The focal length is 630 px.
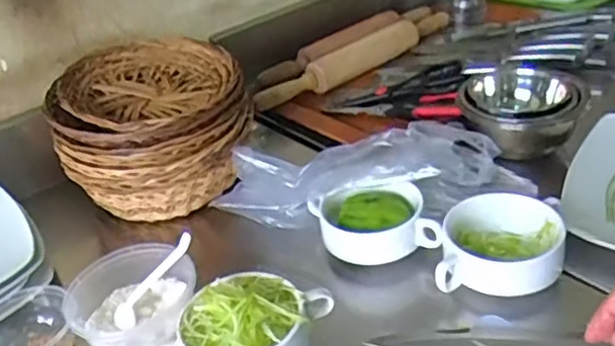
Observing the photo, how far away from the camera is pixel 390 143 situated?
62.0cm

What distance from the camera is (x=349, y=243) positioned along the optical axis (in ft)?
1.92

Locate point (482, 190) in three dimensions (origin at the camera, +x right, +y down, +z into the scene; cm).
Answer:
(17.1, 1.7, 61.3)

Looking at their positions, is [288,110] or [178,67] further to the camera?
[288,110]

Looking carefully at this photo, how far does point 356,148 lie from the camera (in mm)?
639

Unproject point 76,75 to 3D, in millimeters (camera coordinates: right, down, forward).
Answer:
(-275, -116, 748)

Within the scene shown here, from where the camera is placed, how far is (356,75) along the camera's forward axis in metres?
0.92

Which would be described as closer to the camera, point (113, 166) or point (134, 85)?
point (113, 166)

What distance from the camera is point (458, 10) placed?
1080 mm

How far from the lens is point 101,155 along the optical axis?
0.67m

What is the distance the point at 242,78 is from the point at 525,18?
1.925ft

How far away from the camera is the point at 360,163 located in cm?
62.7

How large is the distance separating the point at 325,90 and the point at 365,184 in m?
0.34

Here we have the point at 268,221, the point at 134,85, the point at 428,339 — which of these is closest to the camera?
the point at 428,339

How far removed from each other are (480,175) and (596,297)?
5.91 inches

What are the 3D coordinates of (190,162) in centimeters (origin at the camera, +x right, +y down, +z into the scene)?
(-12.6, -1.1, 67.9)

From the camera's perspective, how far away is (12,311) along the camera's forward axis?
1.857 feet

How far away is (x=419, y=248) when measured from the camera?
0.60 meters

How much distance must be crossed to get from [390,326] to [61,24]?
1.894 ft

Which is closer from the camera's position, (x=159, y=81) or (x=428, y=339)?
(x=428, y=339)

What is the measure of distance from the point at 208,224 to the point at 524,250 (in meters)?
0.35

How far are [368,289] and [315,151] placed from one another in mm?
244

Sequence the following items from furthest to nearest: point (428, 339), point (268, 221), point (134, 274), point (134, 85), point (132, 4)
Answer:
point (132, 4) > point (134, 85) > point (268, 221) > point (134, 274) > point (428, 339)
